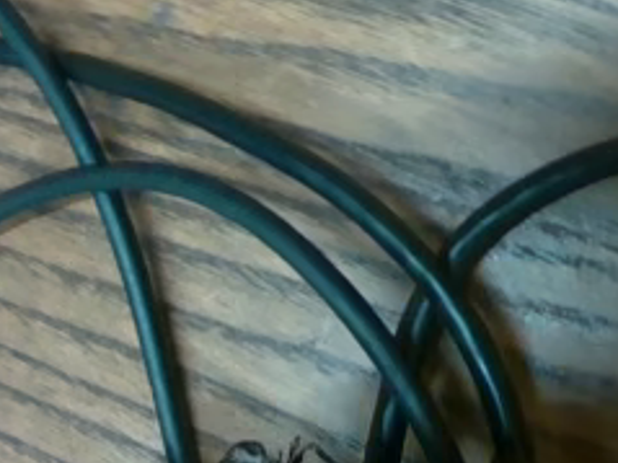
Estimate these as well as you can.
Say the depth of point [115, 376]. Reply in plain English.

Depth: 13.8cm.

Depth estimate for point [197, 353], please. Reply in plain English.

Maybe 13.2cm.

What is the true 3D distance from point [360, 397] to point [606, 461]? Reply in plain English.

I'd say 3.5cm.

